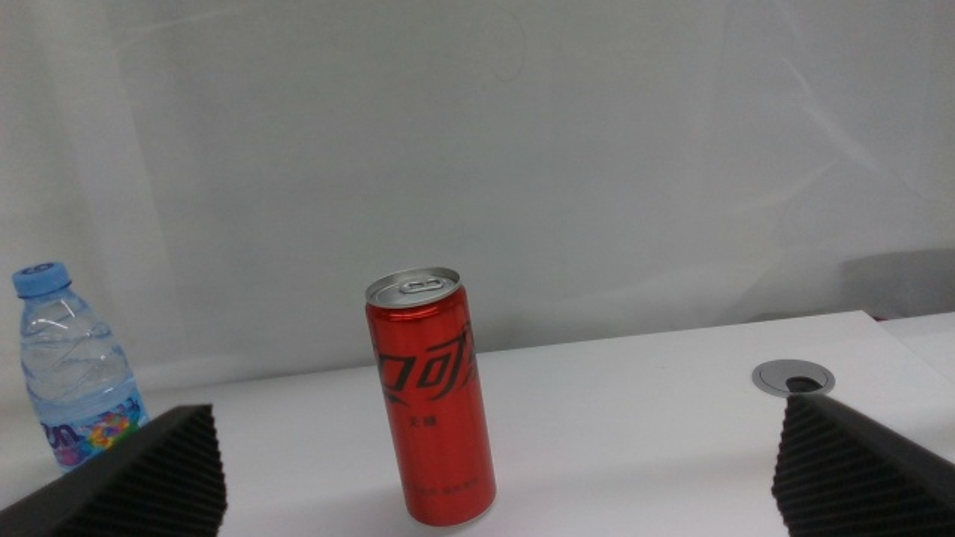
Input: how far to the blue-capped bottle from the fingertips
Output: 17.0 inches.
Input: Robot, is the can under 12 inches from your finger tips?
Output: Yes.
